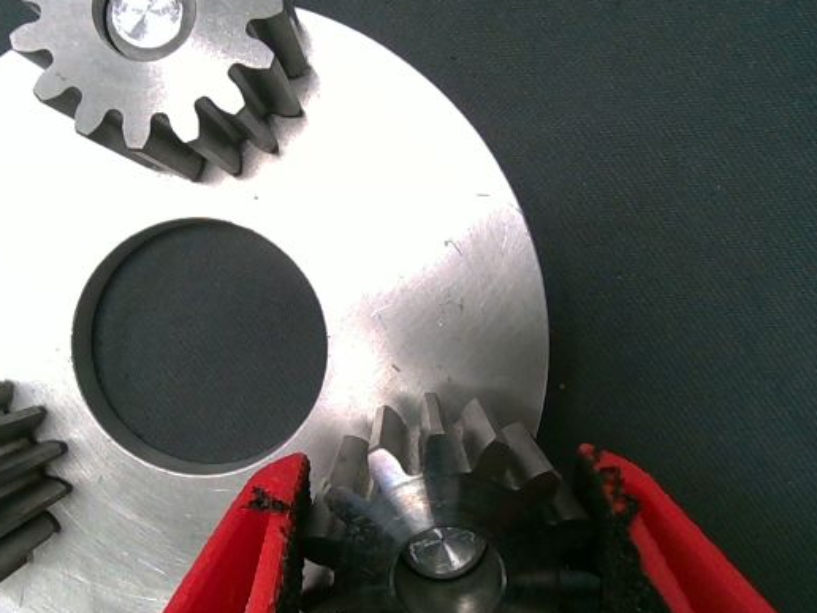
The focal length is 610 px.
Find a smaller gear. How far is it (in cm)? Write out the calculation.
Position in the image: (445, 526)
Edge pixels: (306, 545), (581, 545)
Span in pixels = 581 − 306 = 275 px
Physical span ≈ 3.8 cm
Depth = focal length × physical span / span in pixels = 610 × 3.8 / 275 = 8.4 cm
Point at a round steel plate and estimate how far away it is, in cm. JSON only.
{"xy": [387, 198], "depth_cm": 11.9}
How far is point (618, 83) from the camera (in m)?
0.125
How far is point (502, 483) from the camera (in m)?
0.083
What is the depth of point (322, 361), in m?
0.125
